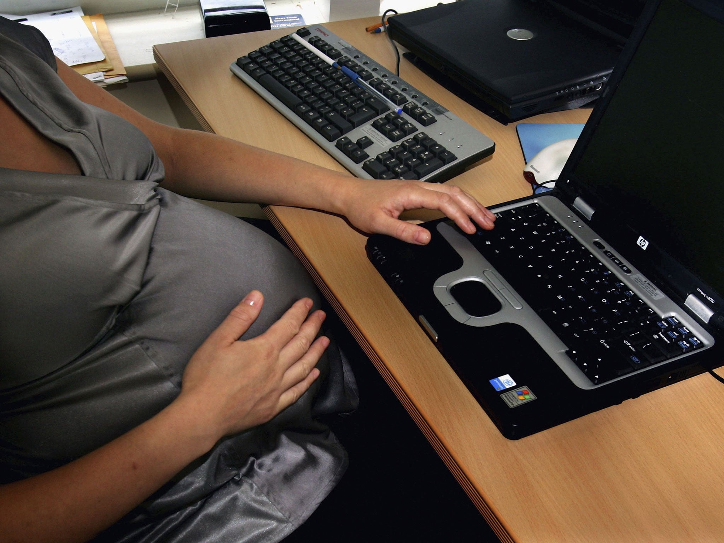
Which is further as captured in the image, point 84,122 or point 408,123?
point 408,123

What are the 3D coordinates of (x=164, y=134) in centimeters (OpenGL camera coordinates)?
(-30, 21, -81)

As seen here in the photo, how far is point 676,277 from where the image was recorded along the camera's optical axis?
0.56 meters

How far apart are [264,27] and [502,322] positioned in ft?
2.90

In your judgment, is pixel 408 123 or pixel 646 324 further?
pixel 408 123

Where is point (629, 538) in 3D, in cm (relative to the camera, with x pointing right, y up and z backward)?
(23, -23, -45)

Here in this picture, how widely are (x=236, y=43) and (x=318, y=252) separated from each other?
0.57 meters

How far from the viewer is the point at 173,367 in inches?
23.3

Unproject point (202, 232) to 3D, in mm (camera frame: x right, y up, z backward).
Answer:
(-196, 47, -653)

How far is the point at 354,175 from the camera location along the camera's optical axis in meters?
0.76

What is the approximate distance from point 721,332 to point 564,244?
181 mm

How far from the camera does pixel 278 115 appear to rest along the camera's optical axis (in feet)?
2.90

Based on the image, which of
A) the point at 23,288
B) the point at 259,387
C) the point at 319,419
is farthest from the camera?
the point at 319,419

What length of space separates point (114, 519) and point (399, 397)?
1.03 feet

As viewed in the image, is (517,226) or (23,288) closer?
(23,288)

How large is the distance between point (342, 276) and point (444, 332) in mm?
154

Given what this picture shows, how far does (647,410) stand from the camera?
541 millimetres

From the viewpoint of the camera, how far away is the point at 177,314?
1.95 feet

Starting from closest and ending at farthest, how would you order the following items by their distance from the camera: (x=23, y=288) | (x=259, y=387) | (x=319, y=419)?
(x=23, y=288) < (x=259, y=387) < (x=319, y=419)

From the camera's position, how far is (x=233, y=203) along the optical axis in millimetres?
1386

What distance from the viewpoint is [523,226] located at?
2.14ft

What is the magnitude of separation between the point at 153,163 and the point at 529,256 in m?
0.50

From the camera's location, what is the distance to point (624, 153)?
604mm
